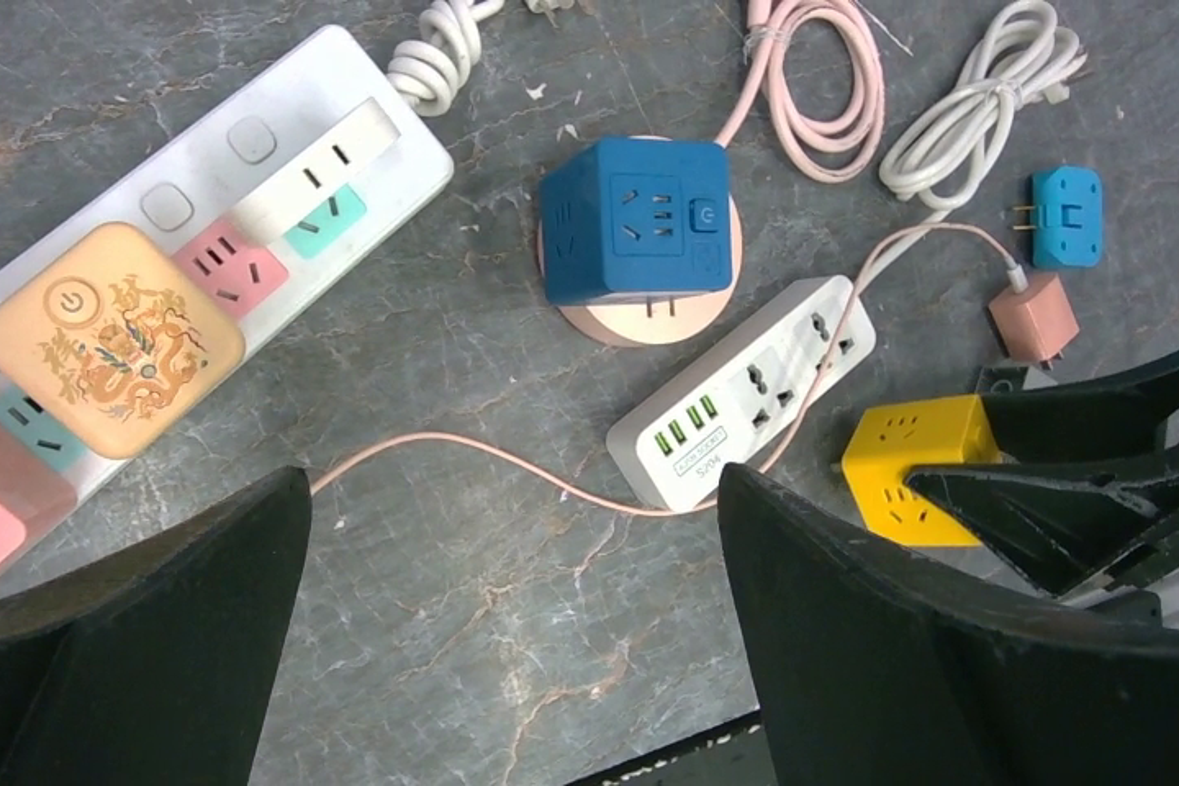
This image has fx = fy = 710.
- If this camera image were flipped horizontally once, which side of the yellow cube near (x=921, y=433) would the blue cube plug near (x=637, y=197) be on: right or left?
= right
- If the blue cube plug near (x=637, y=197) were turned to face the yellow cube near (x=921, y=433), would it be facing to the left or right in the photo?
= right
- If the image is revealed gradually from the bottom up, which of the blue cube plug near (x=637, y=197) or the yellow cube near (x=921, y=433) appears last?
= the blue cube plug
